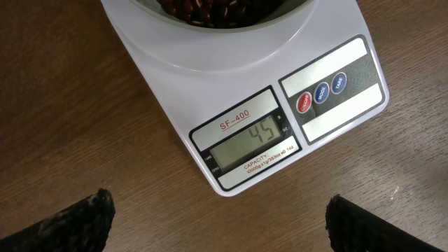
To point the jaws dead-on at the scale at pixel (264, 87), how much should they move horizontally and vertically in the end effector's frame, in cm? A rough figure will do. 3 cm to the right, 3 cm up.
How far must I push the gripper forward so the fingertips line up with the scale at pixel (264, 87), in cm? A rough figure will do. 8 cm.
